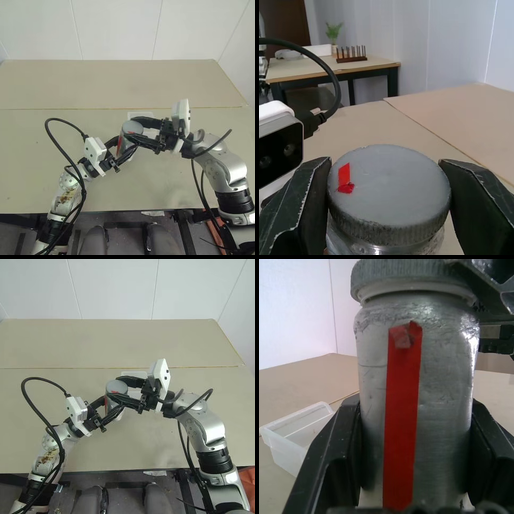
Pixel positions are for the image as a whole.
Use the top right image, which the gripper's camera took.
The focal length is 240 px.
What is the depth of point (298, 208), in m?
0.063
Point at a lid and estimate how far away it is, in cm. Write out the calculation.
Pixel: (385, 188)
Edge pixels: (329, 195), (450, 195)
Apparent size = 450 - 329 = 121 px
Real size ≈ 4.2 cm
Depth = focal length * real size / apparent size = 240 * 4.2 / 121 = 8.3 cm
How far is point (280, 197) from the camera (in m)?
0.067
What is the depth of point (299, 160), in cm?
16.4
